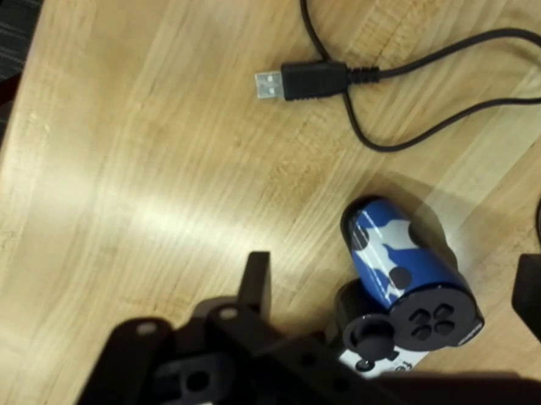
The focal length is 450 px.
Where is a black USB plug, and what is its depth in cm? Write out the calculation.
Position in the image: (305, 80)
Edge pixels: (256, 84), (378, 75)
Size in the image = sqrt((378 - 256)^2 + (84 - 75)^2) = 122 px
Physical size: about 5.6 cm
Depth = focal length * physical size / size in the image = 450 * 5.6 / 122 = 20.7 cm
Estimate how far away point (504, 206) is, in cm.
24.5
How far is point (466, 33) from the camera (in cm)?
20.5
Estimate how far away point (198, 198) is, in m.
0.250
